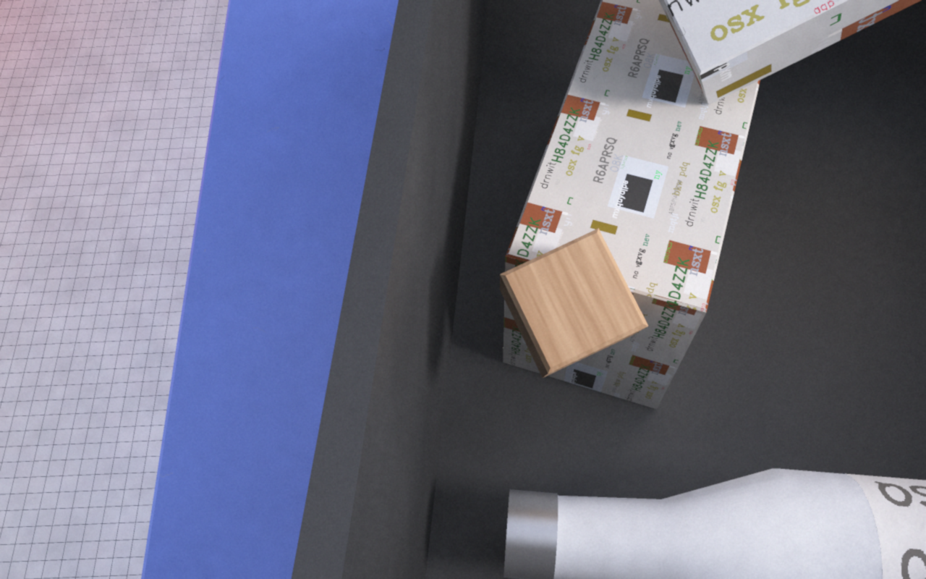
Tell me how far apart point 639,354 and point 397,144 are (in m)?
0.14

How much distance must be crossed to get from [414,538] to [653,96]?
0.18 m

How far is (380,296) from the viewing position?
178 millimetres

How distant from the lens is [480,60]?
41.3 cm

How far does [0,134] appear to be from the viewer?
122.1 cm

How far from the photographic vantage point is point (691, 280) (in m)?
0.26

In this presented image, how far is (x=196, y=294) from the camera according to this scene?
37.5cm

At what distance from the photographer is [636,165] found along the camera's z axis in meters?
0.28

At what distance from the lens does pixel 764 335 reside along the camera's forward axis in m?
0.35

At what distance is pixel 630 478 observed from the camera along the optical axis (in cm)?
32.4

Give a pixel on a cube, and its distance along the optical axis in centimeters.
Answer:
(571, 302), 23.4 centimeters

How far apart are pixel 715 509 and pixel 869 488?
0.167 ft

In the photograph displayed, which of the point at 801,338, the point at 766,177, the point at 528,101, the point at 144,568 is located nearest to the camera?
the point at 144,568

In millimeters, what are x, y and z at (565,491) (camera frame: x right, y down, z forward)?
(41, 81, 323)

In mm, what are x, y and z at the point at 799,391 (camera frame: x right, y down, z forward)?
(142, 43, 339)

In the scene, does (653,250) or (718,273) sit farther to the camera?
(718,273)

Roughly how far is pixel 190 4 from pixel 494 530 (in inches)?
49.54

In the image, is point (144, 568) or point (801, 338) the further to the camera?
point (801, 338)
